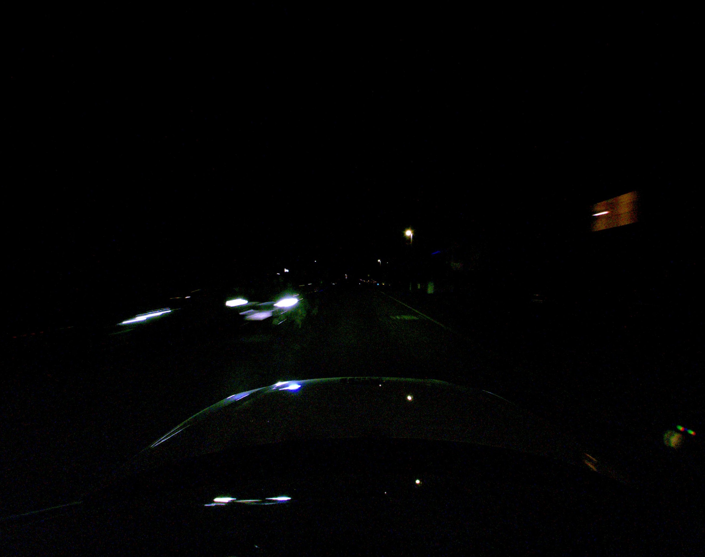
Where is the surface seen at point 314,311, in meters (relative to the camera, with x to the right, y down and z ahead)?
(-1.78, 1.41, 10.97)

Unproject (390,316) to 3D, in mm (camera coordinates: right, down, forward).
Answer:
(1292, 1527, 10249)

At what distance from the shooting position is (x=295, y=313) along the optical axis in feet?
25.3

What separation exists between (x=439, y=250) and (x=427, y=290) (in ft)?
17.2

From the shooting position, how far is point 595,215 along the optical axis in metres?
12.5

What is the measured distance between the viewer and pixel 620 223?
32.5ft

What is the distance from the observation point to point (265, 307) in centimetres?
756

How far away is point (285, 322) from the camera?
7.83 metres

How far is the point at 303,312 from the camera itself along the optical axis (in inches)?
330

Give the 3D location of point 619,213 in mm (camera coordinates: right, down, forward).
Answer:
(9838, -2333, 9889)

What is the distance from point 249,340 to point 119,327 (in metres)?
2.50

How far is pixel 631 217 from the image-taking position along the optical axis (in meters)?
9.52

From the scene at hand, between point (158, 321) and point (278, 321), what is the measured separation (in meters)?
2.80

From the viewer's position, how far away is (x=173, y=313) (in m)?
6.58

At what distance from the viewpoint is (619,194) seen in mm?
9882
